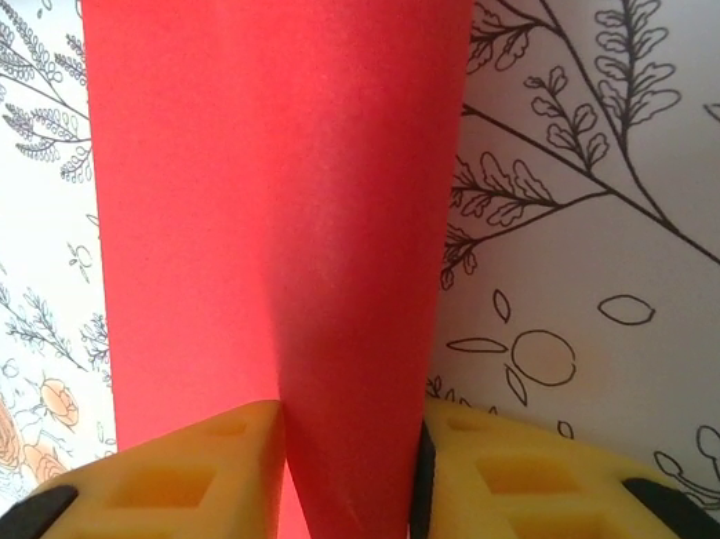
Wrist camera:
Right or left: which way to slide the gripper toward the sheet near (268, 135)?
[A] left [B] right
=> [A]
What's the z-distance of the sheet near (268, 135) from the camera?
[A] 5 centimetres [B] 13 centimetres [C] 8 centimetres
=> [C]
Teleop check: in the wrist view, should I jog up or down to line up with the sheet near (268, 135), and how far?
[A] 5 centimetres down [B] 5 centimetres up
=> [B]
